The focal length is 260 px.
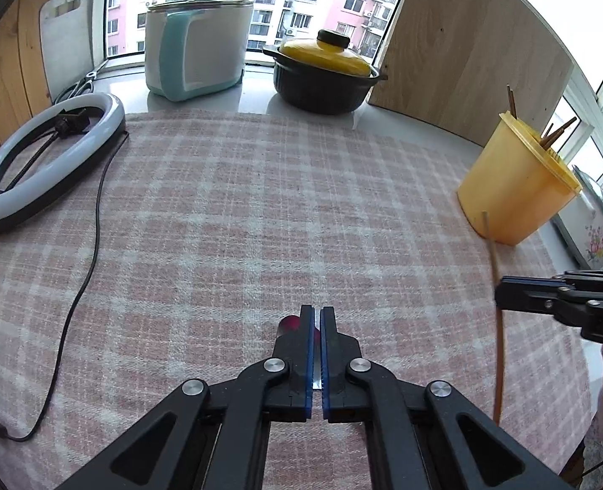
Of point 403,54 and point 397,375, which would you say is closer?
point 397,375

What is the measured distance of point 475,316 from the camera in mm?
203

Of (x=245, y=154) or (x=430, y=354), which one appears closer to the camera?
(x=430, y=354)

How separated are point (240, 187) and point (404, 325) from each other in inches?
7.20

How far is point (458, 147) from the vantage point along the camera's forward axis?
433mm

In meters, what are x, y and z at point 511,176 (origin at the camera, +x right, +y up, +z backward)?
(0.227, 0.076, -0.207)

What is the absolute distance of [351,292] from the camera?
19.2 centimetres

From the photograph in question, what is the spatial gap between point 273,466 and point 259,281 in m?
0.126

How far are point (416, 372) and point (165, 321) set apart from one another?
0.181 metres

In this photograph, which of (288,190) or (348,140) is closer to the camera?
(288,190)

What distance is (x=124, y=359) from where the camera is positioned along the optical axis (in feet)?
0.415

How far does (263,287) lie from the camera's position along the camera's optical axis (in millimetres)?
180

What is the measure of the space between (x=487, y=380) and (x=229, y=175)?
12.16 inches

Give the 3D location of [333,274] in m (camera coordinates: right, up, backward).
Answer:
(0.025, -0.023, -0.198)

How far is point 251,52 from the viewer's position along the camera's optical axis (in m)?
0.428

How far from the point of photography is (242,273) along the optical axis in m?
0.182

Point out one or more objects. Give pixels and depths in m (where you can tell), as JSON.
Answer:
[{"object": "yellow lid", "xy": [322, 55], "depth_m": 0.284}, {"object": "ring light", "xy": [48, 149]}, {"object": "wooden board", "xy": [461, 57], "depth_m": 0.338}, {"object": "yellow utensil holder", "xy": [512, 184], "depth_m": 0.208}, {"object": "chopstick", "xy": [500, 347], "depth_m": 0.180}]

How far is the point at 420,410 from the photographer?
0.196 ft
